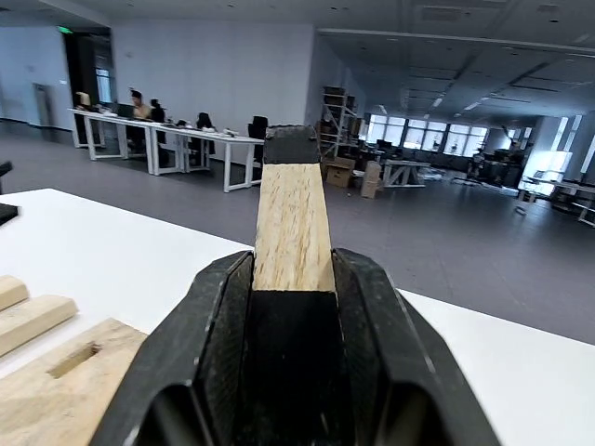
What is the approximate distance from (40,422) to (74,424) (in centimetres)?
2.1

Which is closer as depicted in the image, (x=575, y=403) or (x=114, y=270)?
(x=575, y=403)

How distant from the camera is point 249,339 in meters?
0.08

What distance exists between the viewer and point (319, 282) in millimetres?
91

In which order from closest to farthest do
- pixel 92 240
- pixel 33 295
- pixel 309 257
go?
pixel 309 257, pixel 33 295, pixel 92 240

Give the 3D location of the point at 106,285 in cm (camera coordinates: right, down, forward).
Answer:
(-23.5, 5.6, 35.5)

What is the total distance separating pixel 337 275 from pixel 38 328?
32.1 centimetres

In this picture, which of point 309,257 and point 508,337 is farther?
point 508,337

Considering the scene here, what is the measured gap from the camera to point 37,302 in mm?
280

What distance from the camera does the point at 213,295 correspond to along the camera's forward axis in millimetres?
64

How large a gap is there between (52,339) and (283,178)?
0.971 feet

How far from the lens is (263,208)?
0.364ft

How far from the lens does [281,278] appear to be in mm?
93

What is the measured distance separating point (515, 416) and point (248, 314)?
31.0cm

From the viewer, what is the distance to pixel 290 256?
9.8cm

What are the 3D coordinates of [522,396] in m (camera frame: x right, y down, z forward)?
(0.230, 0.156, 0.281)

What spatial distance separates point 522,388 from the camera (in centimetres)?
29.0

